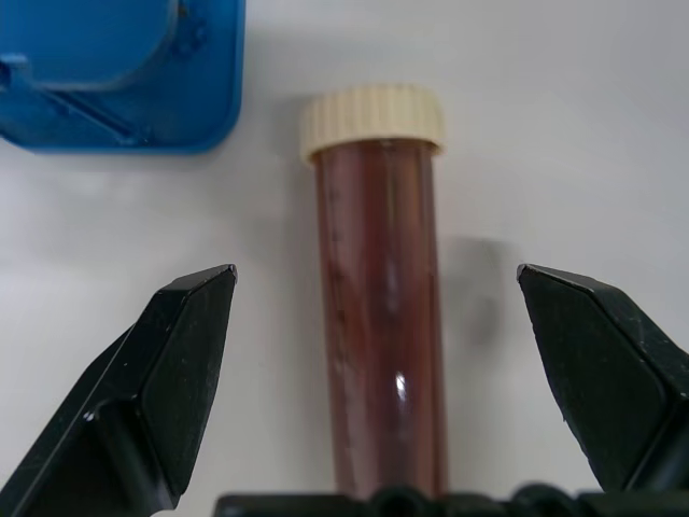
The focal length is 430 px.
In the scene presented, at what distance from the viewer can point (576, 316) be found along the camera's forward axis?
7.9 cm

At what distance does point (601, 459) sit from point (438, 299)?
44 mm

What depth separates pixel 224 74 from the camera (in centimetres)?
11.3

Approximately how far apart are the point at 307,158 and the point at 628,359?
0.077 meters

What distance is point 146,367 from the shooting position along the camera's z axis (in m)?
0.062

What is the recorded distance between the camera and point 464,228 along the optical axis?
4.48 inches

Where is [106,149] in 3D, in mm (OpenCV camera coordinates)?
(-64, -30, 113)

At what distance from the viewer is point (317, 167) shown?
104 millimetres

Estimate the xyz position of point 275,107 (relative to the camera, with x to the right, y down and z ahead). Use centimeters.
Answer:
(-1.9, -4.3, 11.8)

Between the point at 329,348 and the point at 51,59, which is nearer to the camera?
the point at 51,59

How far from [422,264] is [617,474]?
52mm

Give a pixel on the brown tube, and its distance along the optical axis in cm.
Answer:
(382,323), 9.4 cm

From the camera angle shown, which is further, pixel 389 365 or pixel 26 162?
pixel 26 162

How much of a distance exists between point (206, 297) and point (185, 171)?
0.050 metres

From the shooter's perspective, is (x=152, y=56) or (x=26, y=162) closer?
(x=152, y=56)

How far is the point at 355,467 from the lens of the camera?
0.305 ft

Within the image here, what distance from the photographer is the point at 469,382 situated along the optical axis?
0.108 meters

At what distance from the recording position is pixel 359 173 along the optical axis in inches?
3.73
